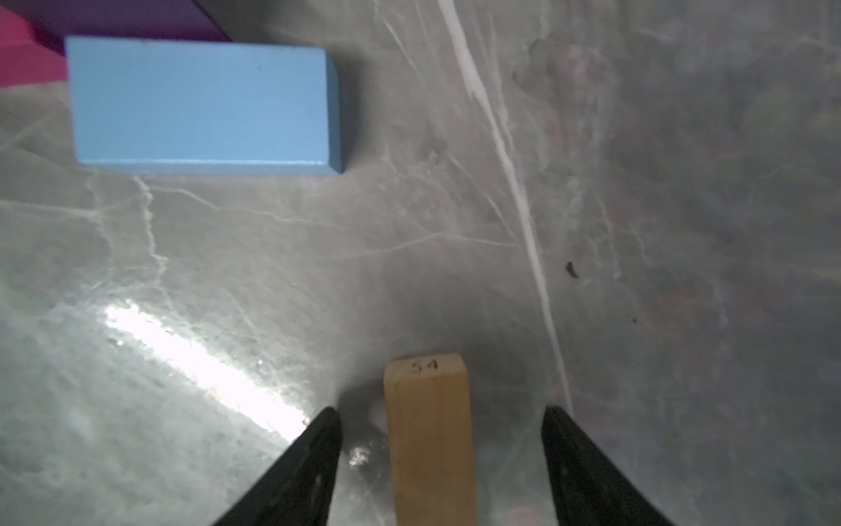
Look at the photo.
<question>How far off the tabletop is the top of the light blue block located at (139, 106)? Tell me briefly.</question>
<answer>Its top is 1.5 cm up.</answer>
